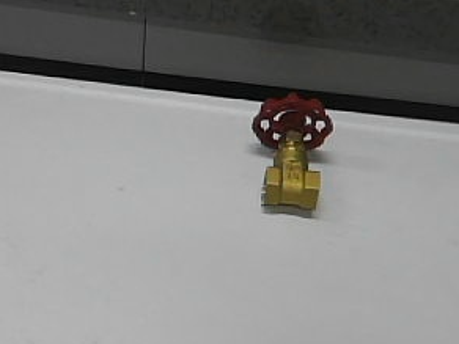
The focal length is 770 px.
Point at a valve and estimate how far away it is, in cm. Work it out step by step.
Position in the image: (293, 124)
Edges: (284, 205), (296, 93)
Apparent span = √((296 - 284)² + (205 - 93)²) = 113 px
Real span ≈ 7.4 cm
Distance from the camera = focal length × real span / apparent span = 770 × 7.4 / 113 = 50.4 cm
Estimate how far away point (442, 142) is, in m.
0.56
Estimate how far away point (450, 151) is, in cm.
54.9
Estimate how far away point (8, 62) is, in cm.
56.6
